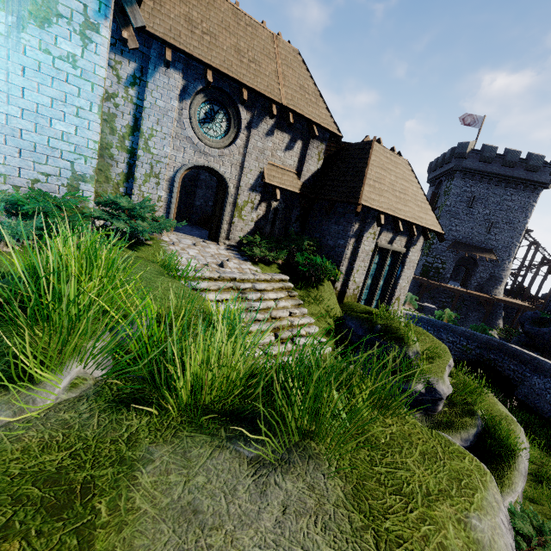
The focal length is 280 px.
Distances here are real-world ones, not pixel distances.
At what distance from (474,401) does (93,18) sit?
1405 cm

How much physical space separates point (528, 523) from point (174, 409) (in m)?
8.97

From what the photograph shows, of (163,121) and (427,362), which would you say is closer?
(427,362)

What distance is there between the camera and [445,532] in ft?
5.03

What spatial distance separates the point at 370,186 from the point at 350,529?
38.9 feet

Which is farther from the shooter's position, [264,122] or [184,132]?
[264,122]

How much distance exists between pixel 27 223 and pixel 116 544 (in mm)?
5941

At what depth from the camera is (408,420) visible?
2.47 meters

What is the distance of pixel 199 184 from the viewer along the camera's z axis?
15688mm

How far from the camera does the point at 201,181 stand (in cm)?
1571

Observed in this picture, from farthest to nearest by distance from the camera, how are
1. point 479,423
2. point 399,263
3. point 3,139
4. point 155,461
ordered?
point 399,263
point 479,423
point 3,139
point 155,461

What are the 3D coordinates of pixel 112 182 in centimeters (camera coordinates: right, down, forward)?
(-541, -310, 913)

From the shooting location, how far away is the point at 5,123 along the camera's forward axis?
17.8 feet

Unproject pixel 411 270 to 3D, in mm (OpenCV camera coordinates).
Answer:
(7229, -252, 14688)

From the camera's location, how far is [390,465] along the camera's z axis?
189 centimetres

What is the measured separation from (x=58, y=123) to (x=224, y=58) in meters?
6.46

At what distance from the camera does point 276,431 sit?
196cm

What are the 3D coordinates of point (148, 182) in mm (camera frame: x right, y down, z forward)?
(-4393, -3202, 9531)

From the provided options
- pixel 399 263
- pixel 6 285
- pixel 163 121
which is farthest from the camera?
pixel 399 263

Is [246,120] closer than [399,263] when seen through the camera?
Yes

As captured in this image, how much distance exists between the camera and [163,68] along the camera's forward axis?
346 inches

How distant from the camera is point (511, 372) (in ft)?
52.5

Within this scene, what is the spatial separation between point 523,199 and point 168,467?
4549 centimetres
